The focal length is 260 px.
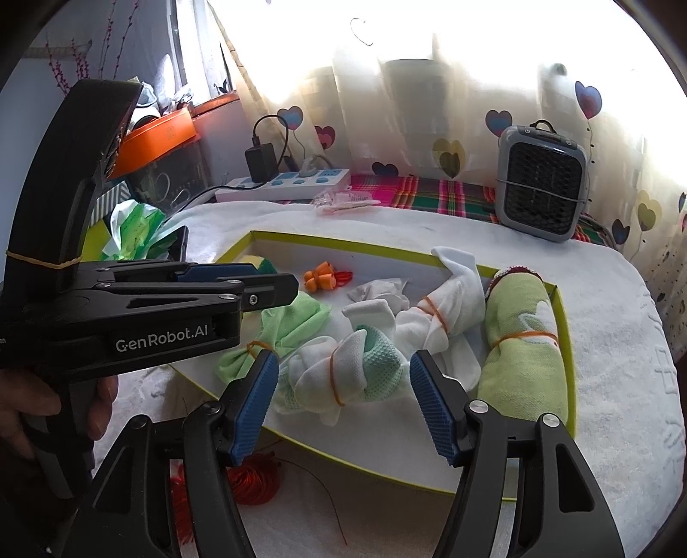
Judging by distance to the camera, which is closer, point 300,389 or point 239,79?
point 300,389

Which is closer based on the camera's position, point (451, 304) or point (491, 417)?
point (491, 417)

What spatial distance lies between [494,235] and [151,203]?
0.638 metres

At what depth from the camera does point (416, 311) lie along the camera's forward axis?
152mm

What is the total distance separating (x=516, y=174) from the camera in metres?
0.233

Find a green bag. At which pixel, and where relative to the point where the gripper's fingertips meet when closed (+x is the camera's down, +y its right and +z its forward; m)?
[138,232], offset (-0.129, -0.339, 0.207)

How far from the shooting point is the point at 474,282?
0.154 metres

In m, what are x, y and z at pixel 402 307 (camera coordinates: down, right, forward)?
(0.013, 0.040, 0.169)

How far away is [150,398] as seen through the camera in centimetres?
16.0

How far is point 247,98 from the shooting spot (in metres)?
0.388

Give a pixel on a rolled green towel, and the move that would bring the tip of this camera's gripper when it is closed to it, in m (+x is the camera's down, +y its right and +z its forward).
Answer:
(524, 344), offset (-0.007, 0.097, -0.015)

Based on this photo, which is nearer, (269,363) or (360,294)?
(269,363)

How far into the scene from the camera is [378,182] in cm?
42.0

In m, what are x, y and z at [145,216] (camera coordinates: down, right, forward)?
(-0.120, -0.327, 0.341)

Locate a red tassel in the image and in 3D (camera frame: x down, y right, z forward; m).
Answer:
(253, 481), at (0.099, -0.045, 0.104)

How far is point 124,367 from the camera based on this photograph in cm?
5.7

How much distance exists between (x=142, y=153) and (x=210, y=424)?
1.732 feet

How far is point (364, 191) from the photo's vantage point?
0.398 metres

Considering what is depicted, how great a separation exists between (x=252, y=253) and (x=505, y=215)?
29.3 centimetres

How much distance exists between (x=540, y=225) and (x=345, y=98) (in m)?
0.334
